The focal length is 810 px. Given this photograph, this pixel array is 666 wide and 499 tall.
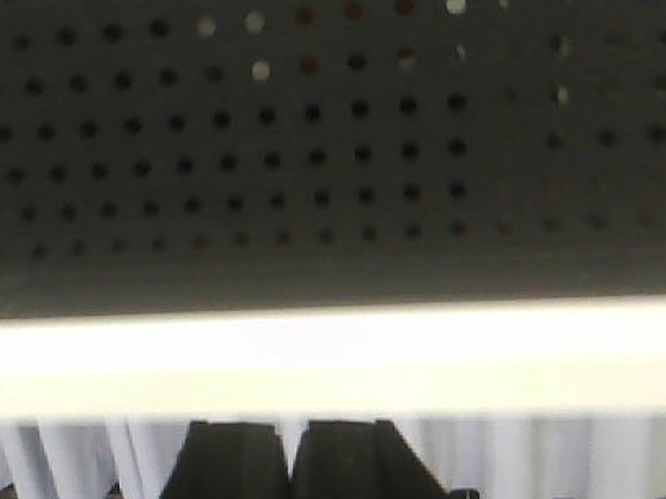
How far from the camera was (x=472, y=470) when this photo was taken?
4.168ft

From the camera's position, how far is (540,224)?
294 millimetres

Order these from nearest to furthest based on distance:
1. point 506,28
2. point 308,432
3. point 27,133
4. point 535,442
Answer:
point 308,432, point 506,28, point 27,133, point 535,442

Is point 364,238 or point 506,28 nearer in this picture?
point 506,28

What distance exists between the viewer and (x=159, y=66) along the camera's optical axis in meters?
0.28

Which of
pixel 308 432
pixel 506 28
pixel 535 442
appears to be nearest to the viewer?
pixel 308 432

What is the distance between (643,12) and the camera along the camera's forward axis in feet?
0.85

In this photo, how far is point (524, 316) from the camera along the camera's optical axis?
12.00 inches

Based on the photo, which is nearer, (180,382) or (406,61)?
(406,61)

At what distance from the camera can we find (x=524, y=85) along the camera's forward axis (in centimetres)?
27.2

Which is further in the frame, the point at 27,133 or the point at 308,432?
the point at 27,133

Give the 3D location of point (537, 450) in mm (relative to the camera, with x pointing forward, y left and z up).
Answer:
(1214, -302, -299)

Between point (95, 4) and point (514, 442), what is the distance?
104.4 cm

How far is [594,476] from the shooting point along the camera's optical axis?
1215mm

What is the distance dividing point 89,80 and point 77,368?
4.36 inches

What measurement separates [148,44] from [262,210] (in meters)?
0.07

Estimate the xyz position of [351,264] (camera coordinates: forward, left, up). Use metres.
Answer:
(0.307, -0.007, -0.006)

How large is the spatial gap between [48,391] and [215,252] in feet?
0.28

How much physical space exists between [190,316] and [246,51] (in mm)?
109

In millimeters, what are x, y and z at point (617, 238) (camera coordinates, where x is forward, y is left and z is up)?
(295, -101, 4)

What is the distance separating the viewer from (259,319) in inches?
12.47

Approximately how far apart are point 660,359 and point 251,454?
0.23m

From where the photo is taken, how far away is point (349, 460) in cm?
10.1
